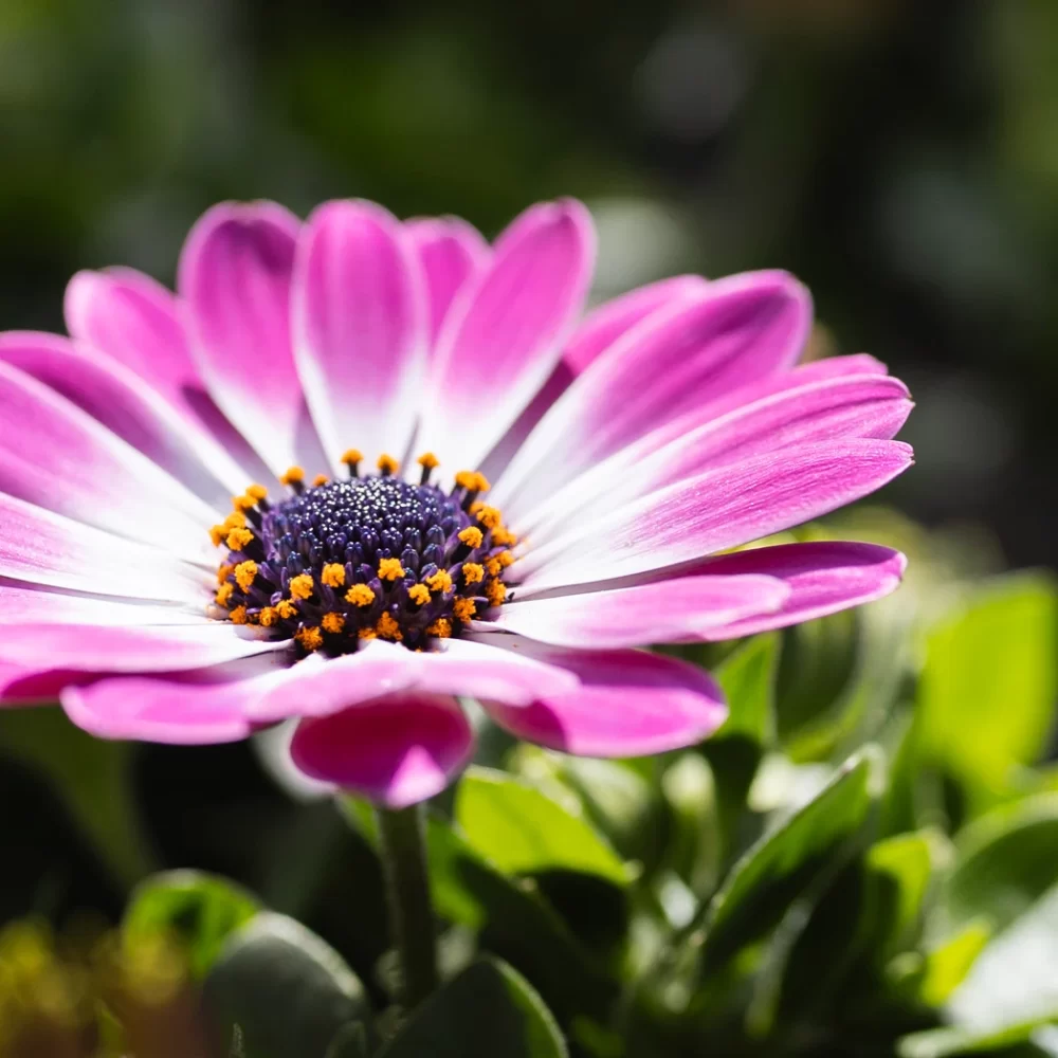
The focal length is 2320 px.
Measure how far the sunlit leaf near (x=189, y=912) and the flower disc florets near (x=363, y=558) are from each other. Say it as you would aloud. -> Two centimetres
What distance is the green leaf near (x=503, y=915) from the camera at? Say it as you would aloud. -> Thirteen centimetres
